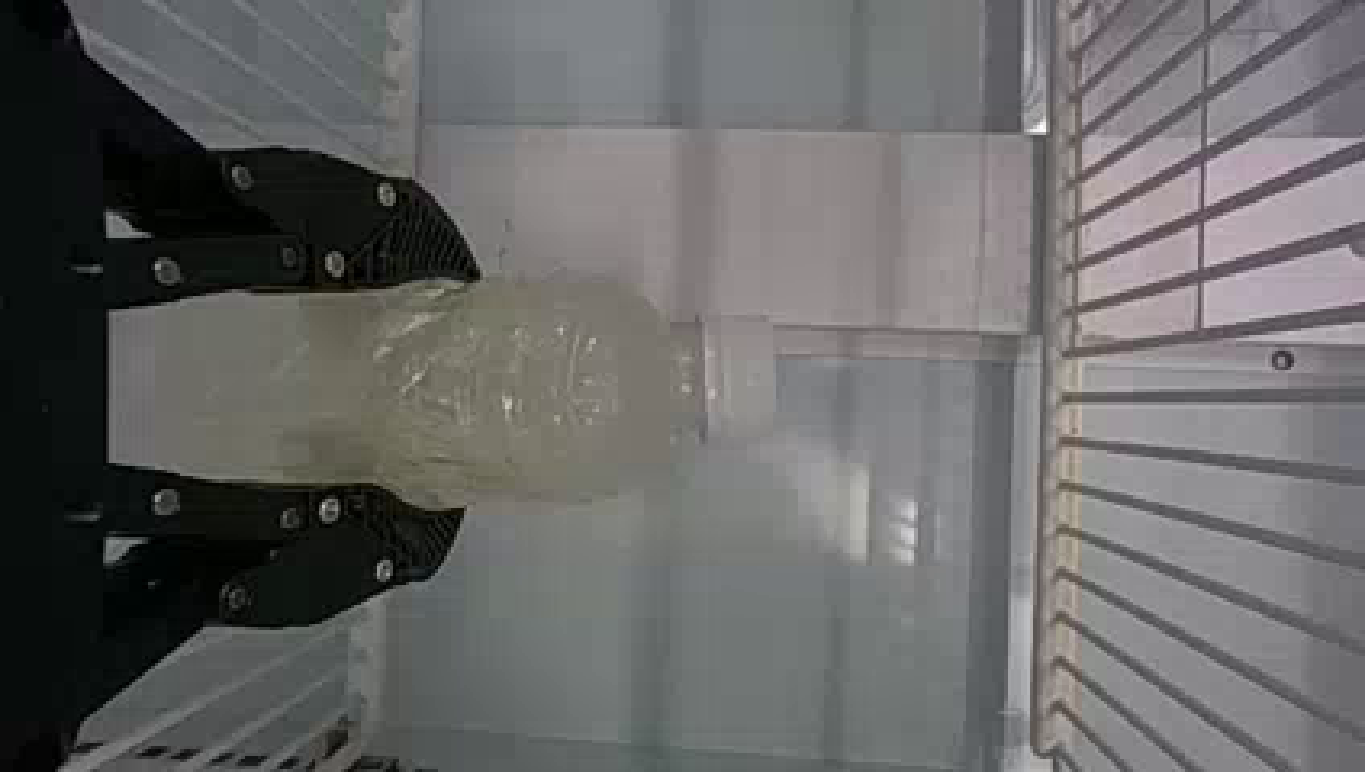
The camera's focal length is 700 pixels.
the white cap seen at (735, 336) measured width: 16 mm
